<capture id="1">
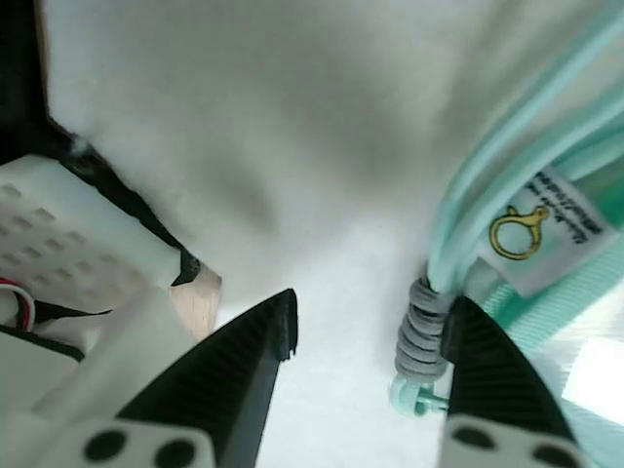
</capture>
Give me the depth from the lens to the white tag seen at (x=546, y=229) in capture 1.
Approx. 123 mm.
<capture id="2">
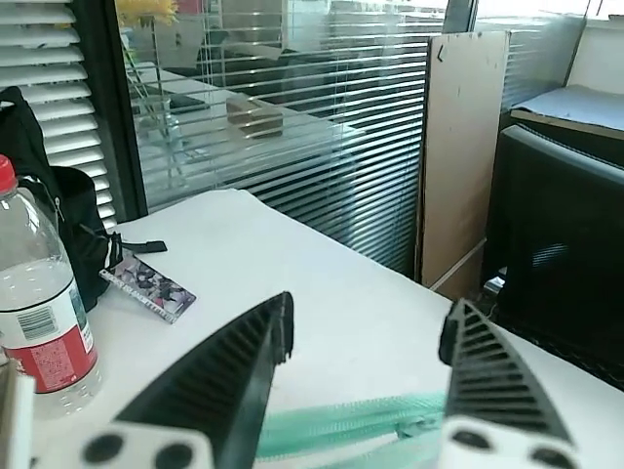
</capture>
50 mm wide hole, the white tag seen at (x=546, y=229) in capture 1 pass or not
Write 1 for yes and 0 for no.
1
